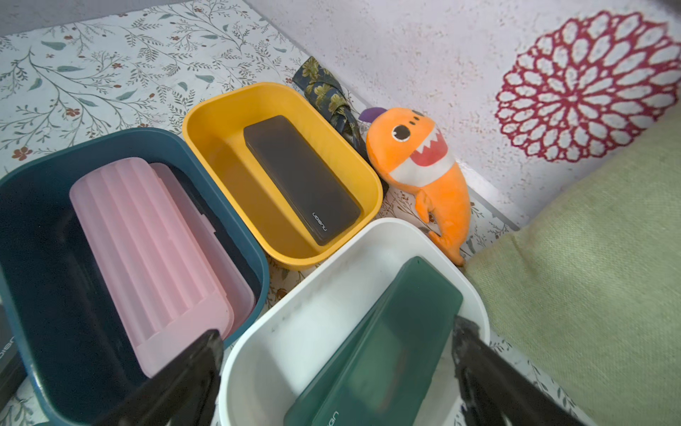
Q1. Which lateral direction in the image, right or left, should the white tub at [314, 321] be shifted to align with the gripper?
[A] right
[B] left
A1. [A] right

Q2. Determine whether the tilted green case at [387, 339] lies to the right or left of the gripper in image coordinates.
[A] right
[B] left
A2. [A] right

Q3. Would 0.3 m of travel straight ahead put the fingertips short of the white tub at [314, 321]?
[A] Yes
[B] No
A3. [B] No

